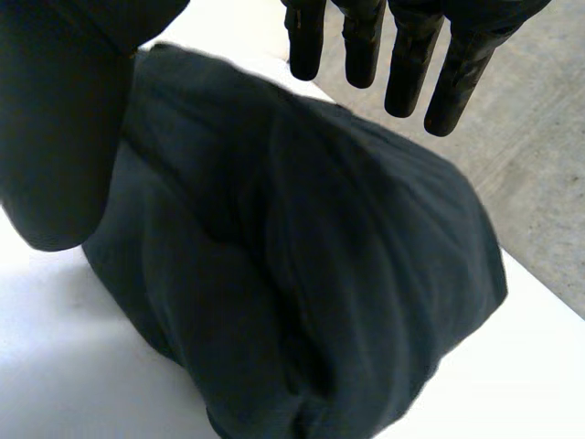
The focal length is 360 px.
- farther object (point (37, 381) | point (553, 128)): Point (553, 128).
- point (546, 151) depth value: 59 centimetres.
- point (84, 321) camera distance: 24 centimetres.
